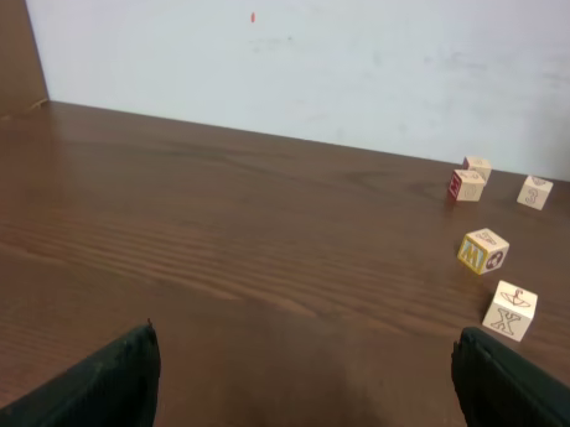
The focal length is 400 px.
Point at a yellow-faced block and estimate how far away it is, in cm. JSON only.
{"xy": [482, 250], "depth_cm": 37.4}
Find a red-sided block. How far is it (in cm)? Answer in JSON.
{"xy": [465, 185], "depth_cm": 48.6}
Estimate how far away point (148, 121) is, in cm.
63.4
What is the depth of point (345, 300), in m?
0.340
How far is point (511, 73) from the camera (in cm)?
51.8
